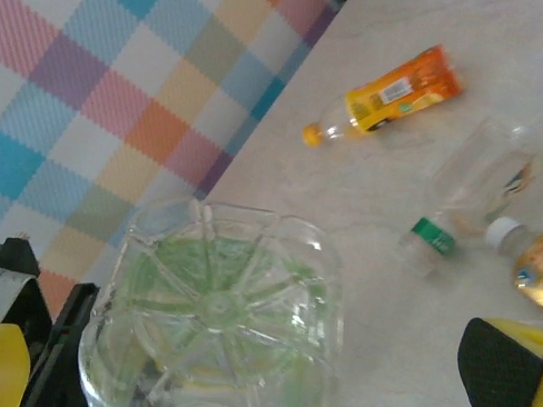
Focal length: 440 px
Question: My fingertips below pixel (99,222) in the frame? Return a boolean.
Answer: True.

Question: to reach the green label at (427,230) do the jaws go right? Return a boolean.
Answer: True

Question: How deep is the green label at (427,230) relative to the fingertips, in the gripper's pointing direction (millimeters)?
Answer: Approximately 278 mm.

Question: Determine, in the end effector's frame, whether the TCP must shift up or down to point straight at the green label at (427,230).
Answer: Down.

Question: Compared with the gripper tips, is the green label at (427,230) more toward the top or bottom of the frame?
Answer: Top.

